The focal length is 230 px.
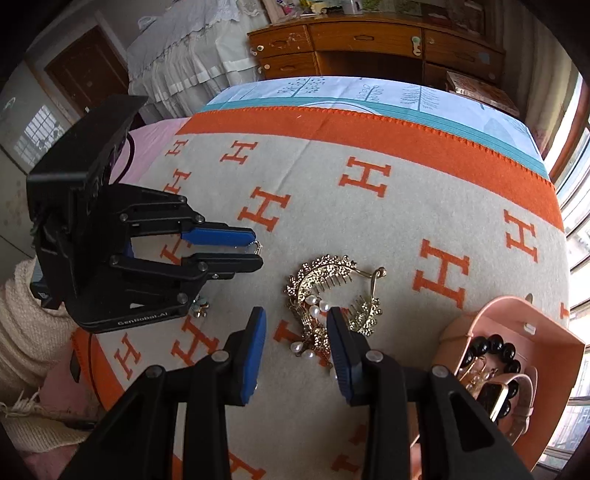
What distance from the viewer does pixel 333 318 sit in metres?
0.108

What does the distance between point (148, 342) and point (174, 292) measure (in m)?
0.130

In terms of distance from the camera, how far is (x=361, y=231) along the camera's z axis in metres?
0.181

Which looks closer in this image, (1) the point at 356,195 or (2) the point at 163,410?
(2) the point at 163,410

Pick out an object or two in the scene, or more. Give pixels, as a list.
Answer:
- pink-strapped watch (498, 395)
- pink organizer box (516, 332)
- black bead bracelet (490, 349)

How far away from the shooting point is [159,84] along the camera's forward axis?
1095mm

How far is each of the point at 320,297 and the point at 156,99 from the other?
6.453ft

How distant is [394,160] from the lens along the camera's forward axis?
204 millimetres

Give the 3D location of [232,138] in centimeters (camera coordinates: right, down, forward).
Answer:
(-9.5, -17.3, 29.7)

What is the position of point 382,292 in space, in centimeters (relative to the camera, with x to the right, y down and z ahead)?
(6.4, 2.8, 15.6)

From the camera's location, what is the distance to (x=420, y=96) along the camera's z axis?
0.251 meters

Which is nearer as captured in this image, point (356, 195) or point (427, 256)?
point (427, 256)

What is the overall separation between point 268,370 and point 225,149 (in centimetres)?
28.5

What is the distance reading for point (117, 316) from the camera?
3.64 inches

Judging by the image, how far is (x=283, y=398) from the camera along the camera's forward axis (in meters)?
0.141

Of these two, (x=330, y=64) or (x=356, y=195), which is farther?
(x=330, y=64)

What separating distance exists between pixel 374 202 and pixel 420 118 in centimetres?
16.9

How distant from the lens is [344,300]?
0.161 meters
